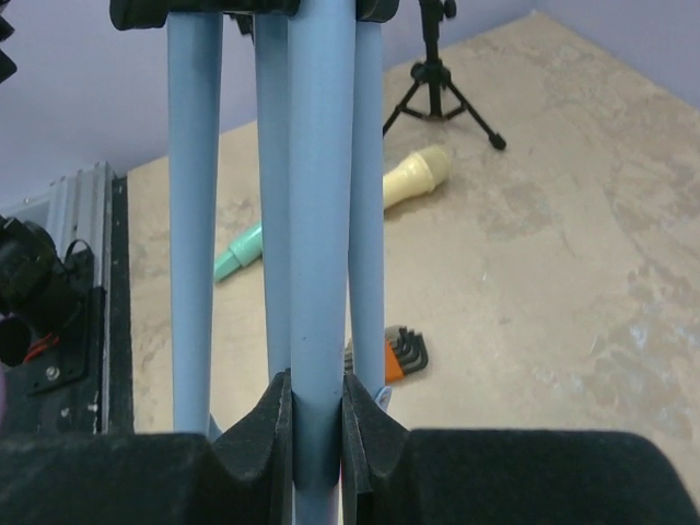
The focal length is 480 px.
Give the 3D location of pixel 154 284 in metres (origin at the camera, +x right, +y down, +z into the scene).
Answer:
(-0.239, 0.027, 0.568)

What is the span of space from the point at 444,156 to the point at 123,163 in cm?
51.4

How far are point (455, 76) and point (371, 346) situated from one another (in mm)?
650

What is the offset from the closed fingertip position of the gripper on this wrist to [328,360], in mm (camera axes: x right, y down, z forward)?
(5, -15, -37)

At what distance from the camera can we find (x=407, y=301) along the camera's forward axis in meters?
0.481

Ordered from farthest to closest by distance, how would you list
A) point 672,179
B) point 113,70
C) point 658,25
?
point 113,70
point 658,25
point 672,179

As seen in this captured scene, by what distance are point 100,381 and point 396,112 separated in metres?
0.466

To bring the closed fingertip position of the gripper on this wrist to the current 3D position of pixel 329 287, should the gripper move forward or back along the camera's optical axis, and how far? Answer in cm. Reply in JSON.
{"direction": "back", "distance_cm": 4.5}

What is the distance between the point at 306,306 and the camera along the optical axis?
0.102 m

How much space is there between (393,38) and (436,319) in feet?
1.616

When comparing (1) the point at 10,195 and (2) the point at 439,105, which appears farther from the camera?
(1) the point at 10,195

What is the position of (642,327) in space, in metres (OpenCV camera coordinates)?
(0.251, 0.056, 0.417)

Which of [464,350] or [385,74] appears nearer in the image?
[464,350]

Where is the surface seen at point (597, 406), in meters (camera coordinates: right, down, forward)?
(0.197, 0.115, 0.385)

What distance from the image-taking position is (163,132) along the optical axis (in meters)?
0.723

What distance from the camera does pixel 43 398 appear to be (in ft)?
1.596

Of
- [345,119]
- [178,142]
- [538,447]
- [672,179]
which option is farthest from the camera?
[672,179]

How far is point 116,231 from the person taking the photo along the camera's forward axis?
0.652m

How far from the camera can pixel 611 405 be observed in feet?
1.256

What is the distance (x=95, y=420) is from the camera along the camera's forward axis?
46.0 centimetres

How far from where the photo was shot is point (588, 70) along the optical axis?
65.1cm

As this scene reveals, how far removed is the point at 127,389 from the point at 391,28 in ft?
2.054

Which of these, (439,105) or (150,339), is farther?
(439,105)

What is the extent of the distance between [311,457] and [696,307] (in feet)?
1.425

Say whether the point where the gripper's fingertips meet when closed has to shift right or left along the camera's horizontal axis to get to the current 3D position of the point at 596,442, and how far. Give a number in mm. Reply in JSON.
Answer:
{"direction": "right", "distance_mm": 28}

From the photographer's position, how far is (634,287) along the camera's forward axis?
442mm

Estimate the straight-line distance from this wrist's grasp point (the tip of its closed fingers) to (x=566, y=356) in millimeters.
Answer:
336
